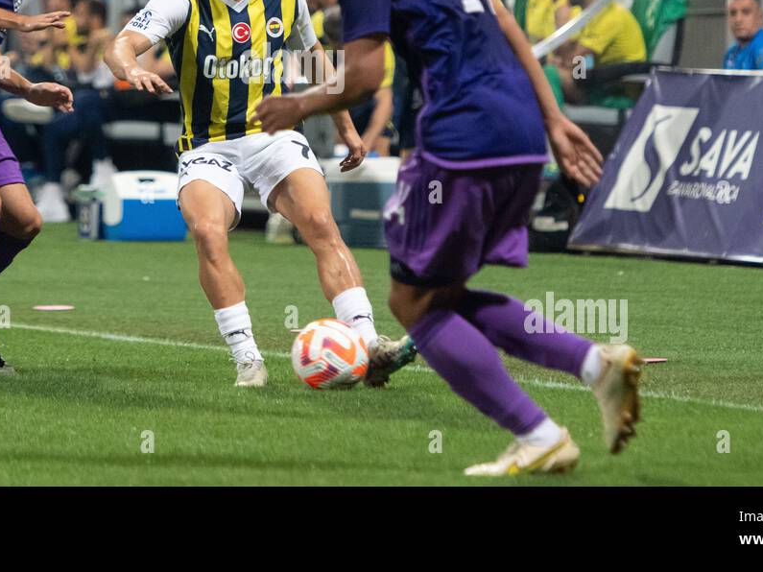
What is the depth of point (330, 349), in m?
7.688
